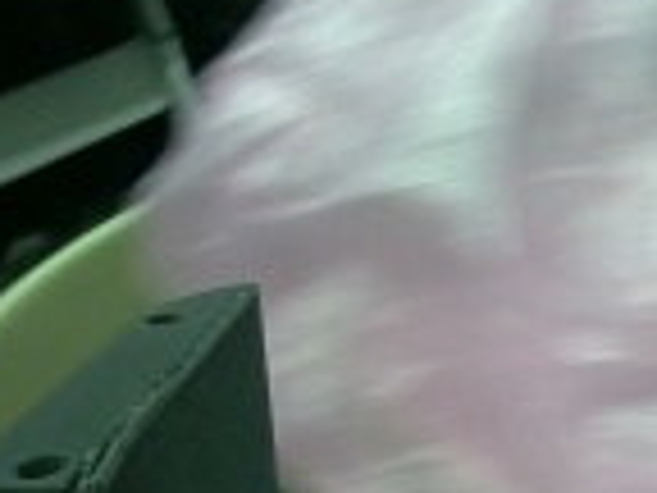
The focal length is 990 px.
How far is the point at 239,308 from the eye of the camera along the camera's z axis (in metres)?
0.100

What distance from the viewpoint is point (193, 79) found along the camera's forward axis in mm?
2245

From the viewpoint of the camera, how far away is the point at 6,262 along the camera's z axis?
2.255 meters

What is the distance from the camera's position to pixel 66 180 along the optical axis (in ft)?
7.617

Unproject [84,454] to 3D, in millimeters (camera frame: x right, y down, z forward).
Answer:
(-17, 15, 75)

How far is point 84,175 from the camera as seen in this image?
2.349m

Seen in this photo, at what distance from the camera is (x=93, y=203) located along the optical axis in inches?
93.53

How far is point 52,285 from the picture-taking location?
27.6cm

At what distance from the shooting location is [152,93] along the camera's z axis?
7.211 feet

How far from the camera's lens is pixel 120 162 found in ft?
7.824

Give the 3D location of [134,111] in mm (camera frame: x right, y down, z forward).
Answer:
(-376, -268, 2175)

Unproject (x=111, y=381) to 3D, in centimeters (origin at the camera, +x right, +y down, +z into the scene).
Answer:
(-1.7, 1.1, 8.7)
